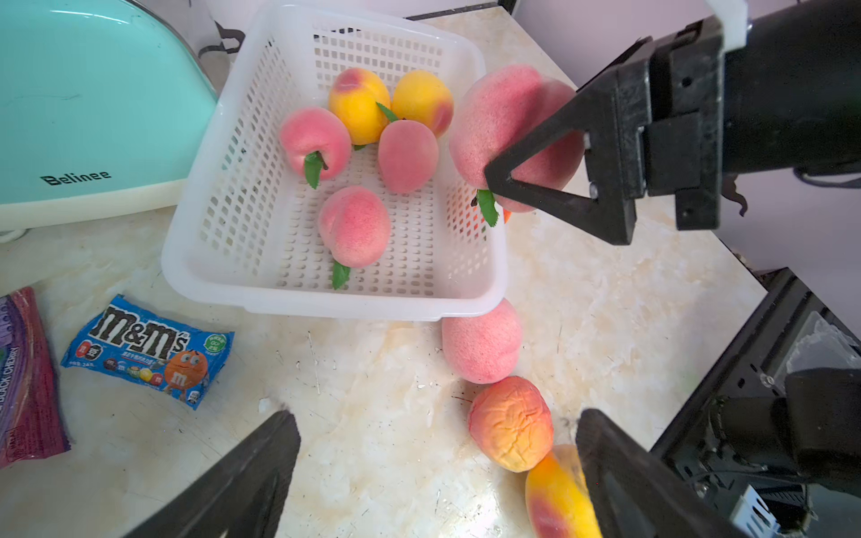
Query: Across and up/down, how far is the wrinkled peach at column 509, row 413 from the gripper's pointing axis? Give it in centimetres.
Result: 6.5 right; 13.9 down
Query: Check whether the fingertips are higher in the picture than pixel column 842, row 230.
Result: no
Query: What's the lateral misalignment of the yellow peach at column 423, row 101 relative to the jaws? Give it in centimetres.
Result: 1.2 left
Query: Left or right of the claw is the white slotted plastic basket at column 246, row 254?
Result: left
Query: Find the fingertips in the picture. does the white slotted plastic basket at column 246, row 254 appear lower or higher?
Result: higher
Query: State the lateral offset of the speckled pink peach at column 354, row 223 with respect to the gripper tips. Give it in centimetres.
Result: 7.2 left
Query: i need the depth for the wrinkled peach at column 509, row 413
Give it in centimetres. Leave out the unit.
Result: 25.7
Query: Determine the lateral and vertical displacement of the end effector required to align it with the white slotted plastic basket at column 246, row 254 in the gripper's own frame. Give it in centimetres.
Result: 17.7 left; 3.8 down
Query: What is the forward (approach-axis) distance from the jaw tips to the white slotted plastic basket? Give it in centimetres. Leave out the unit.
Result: 19.5
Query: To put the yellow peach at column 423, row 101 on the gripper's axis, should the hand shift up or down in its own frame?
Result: up
